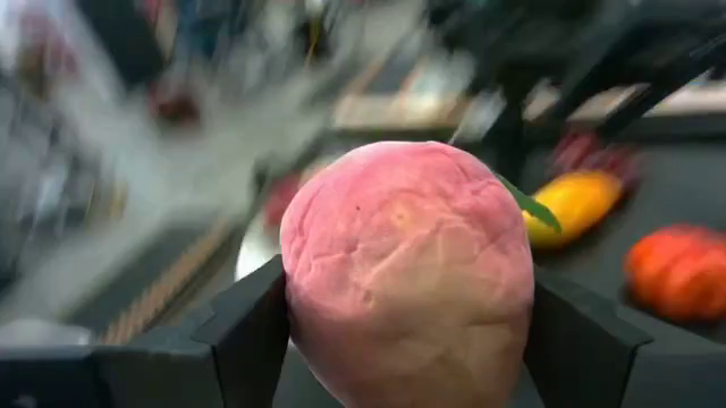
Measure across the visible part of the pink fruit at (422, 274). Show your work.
True span: about 5.9 cm
Endpoints: (287, 274), (532, 274)
Span in pixels = 532 - 287 = 245 px
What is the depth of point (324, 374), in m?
0.089
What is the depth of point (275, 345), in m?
0.088
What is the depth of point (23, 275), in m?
2.220
